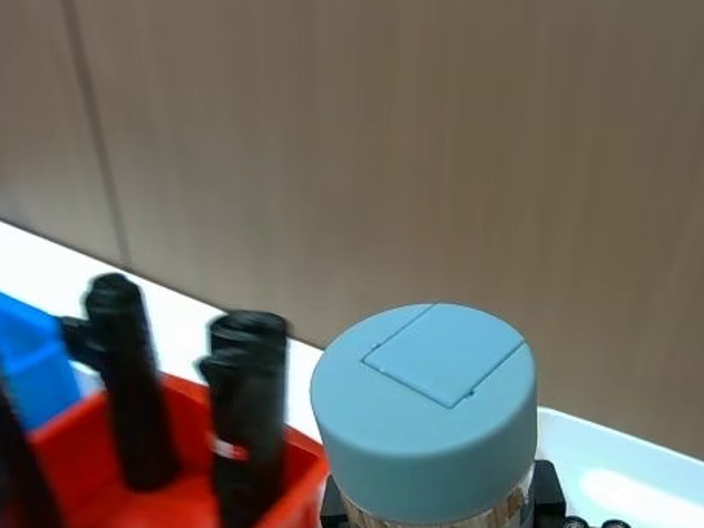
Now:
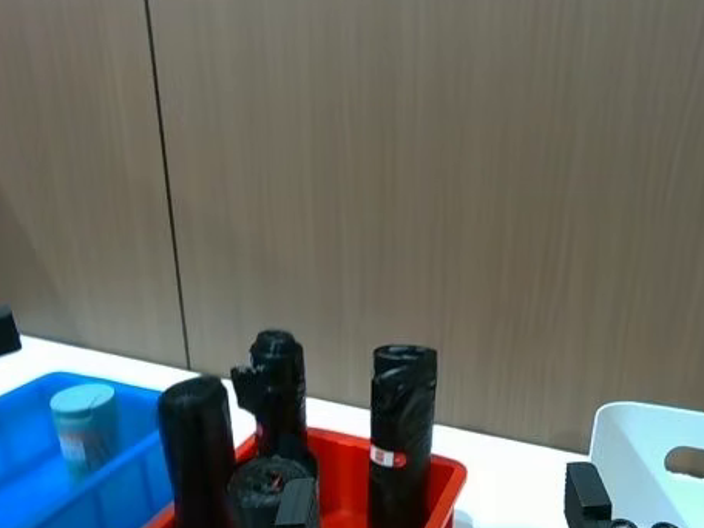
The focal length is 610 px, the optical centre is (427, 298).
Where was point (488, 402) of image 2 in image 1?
hidden
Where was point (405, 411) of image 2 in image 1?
[237, 399]
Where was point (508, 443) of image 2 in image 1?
hidden
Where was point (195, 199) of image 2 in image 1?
[110, 80]
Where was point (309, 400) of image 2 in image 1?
hidden
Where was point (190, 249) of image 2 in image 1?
[112, 138]
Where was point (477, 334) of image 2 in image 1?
[410, 278]
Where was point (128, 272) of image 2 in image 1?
[57, 156]
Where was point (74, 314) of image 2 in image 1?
[15, 194]
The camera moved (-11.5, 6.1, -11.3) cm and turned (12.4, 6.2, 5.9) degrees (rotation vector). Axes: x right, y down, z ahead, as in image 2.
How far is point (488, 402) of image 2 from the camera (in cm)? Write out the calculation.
Match in image 1: hidden, so can't triangulate
Depth by eye ≈ 62.8 cm
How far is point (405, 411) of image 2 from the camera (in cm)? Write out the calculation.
Match in image 1: (237, 399)
Lens distortion: small
Without the rotation = (237, 399) rotated by (-12.4, -6.2, -5.9) degrees = (166, 575)
Disparity in x = 166 - 405 = -239 px
Pixels from centre = 166 - 427 = -261 px
Depth = (focal length * move right - pixels from centre * move ahead) / disparity = (610 * (-11.5) - (-261) * (-11.3)) / (-239) = (-7015 - 2949.3) / (-239) = -9964.3 / (-239) = 41.7 cm
